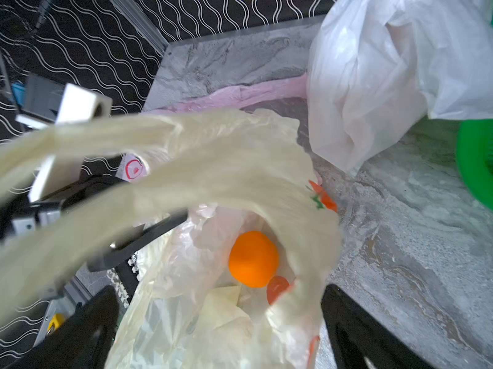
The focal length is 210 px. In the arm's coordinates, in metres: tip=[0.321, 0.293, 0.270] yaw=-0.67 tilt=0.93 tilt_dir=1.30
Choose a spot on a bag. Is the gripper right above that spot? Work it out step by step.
Bag: at (405, 58)
Spot straight below the gripper: (305, 276)
Error right in the image: about 0.138 m
Error up in the image: about 0.195 m
Image right, in the arm's axes = (cos(yaw), sin(yaw)) = (cos(-0.67), sin(-0.67)) = (0.784, -0.621)
Image up, in the arm's axes = (-sin(yaw), cos(yaw)) = (0.621, 0.784)
Move = error right * image right + error up * image up = 0.138 * (0.784, -0.621) + 0.195 * (0.621, 0.784) = (0.229, 0.067) m
Target = tip + move = (0.321, 0.293) + (0.229, 0.067) = (0.550, 0.360) m
Distance to move = sqrt(0.229^2 + 0.067^2) = 0.239 m
Lined up (within 0.02 m)? 0.239 >= 0.02, so no
